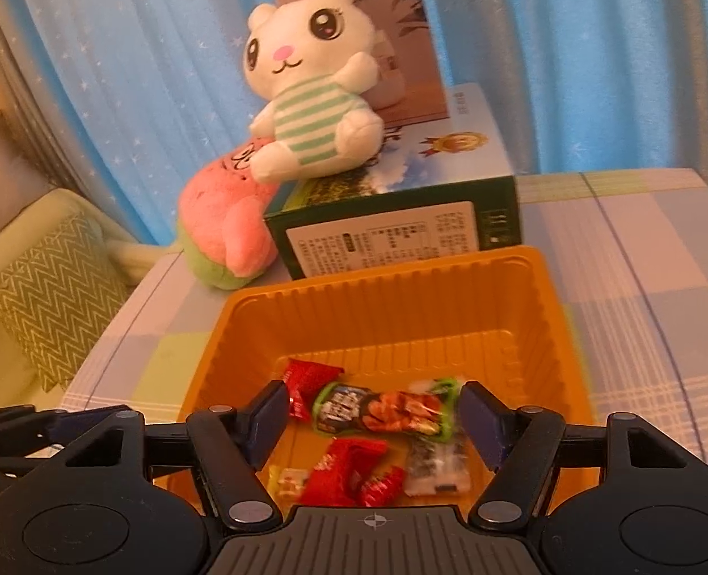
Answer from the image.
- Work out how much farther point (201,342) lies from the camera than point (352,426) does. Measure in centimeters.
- Relative to point (352,426), point (201,342) is further back by 15 cm.
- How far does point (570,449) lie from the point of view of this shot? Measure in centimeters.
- The estimated depth of point (570,449) from the camera is 8 cm.
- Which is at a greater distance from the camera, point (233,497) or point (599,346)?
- Of point (233,497) and point (599,346), the one farther from the camera is point (599,346).
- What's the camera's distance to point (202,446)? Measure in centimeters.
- Looking through the camera, point (202,446) is about 8 cm away.
